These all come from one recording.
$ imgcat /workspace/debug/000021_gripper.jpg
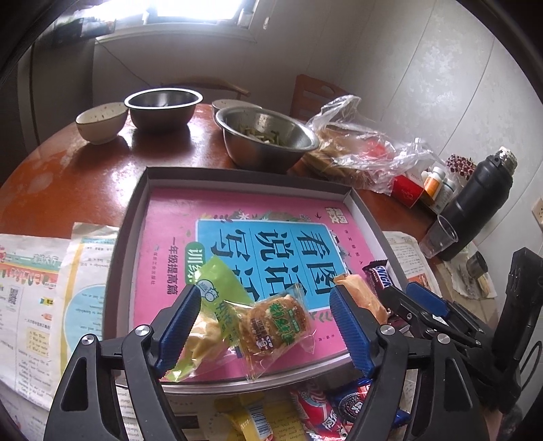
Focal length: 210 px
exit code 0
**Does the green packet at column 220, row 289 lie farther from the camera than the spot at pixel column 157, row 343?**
Yes

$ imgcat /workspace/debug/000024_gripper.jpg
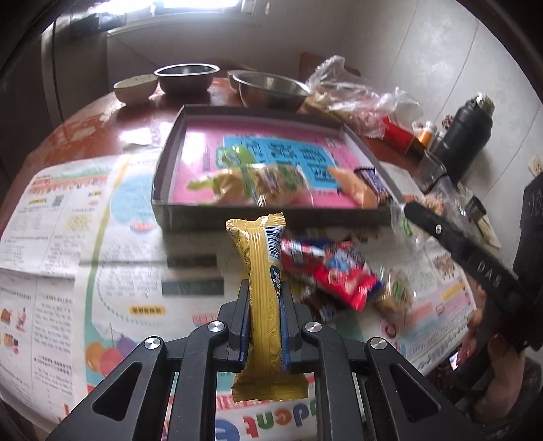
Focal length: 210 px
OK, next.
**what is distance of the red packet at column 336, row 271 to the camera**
14.3cm

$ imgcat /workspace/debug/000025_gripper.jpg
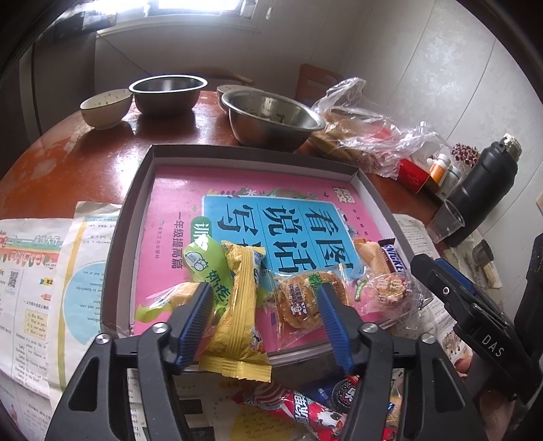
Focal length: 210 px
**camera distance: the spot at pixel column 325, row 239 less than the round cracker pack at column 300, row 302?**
No

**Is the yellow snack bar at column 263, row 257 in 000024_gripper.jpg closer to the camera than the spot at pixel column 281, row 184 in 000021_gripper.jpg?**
Yes

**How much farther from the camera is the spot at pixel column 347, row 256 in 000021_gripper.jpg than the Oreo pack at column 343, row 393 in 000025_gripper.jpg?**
13.9cm

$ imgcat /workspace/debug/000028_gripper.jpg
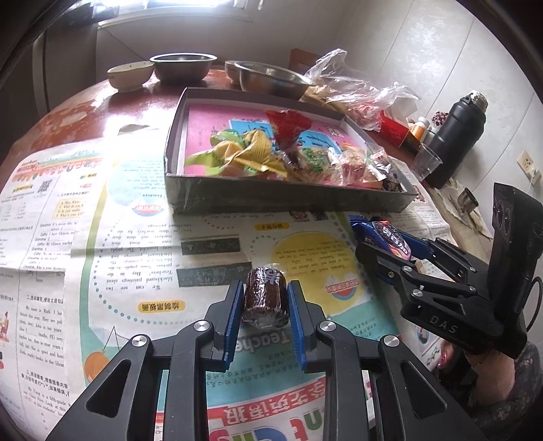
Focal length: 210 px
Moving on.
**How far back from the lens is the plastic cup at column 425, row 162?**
35.1cm

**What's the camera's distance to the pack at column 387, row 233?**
16.4cm

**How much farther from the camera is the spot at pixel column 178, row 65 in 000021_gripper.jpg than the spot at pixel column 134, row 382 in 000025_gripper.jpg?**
68.6cm

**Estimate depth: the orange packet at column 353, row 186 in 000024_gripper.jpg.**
24.6cm

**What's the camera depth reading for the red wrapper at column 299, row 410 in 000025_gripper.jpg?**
9.6cm

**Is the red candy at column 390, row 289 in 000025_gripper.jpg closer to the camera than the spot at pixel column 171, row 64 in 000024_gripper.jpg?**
Yes

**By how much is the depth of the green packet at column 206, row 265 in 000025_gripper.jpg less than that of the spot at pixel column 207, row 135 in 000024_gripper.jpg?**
12.5cm

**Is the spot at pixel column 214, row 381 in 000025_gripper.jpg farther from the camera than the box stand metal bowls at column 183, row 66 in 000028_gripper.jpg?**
No

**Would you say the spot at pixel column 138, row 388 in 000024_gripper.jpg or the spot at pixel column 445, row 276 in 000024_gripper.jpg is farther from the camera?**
The spot at pixel column 445, row 276 in 000024_gripper.jpg

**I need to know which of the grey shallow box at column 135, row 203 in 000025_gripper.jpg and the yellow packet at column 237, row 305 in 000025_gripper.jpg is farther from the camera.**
The grey shallow box

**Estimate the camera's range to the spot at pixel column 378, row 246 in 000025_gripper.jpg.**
20.4cm

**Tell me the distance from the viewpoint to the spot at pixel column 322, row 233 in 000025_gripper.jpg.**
23.1cm

